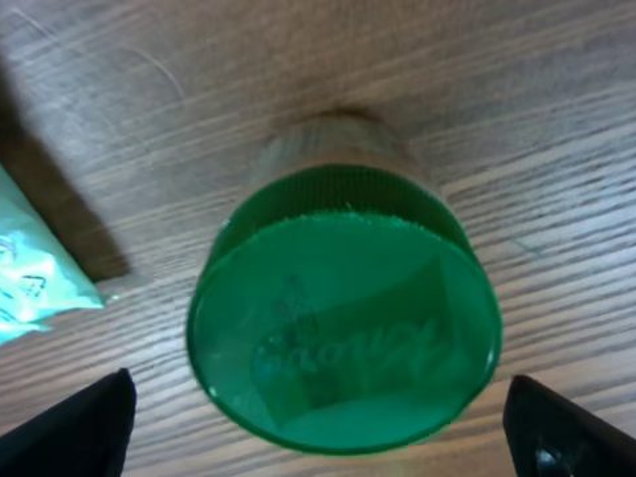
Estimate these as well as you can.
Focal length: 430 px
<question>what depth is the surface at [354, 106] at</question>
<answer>Maybe 5.8 inches.</answer>
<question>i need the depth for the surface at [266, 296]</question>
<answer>Around 3.3 inches.</answer>
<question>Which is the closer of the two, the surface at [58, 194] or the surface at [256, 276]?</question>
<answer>That's the surface at [256, 276].</answer>
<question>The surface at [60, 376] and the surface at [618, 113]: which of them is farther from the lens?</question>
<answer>The surface at [60, 376] is further.</answer>
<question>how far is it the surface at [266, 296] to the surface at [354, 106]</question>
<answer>They're about 3.4 inches apart.</answer>
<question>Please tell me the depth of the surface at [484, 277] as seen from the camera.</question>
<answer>Approximately 3.2 inches.</answer>
